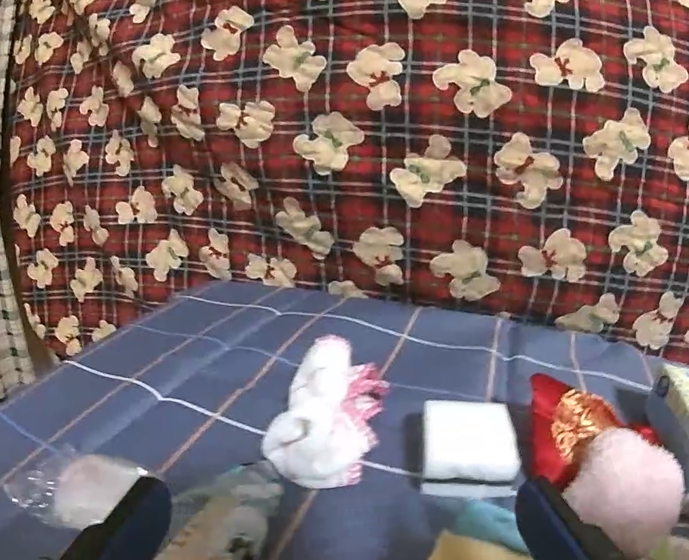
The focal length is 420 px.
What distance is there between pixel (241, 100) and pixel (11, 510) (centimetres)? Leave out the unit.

45.3

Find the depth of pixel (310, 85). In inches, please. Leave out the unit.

16.6

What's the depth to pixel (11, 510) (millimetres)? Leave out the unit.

154

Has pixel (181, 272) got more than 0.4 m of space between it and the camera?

yep

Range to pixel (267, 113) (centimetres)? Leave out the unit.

44.5

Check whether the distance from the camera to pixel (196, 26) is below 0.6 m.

yep

